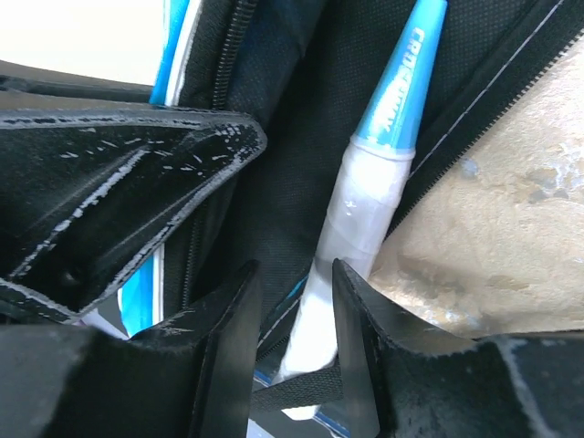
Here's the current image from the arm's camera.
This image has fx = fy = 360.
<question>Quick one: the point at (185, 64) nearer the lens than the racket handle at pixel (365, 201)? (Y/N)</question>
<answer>Y</answer>
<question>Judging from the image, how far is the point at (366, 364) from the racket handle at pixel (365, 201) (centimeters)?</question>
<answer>7.4 cm</answer>
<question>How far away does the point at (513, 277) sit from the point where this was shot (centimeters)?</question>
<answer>14.0 cm</answer>
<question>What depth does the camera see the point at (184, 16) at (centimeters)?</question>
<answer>10.4 cm</answer>
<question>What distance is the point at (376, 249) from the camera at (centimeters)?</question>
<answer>14.9 cm</answer>
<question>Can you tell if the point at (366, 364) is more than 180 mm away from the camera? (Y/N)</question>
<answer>N</answer>
